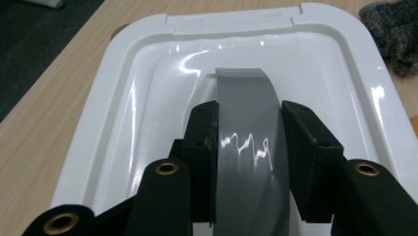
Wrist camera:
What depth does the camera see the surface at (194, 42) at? 21.1 cm
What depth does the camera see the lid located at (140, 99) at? 19.7 cm
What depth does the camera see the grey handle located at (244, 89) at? 11.5 cm
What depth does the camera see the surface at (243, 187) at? 8.5 cm
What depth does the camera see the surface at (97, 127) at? 17.7 cm
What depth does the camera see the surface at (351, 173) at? 6.7 cm
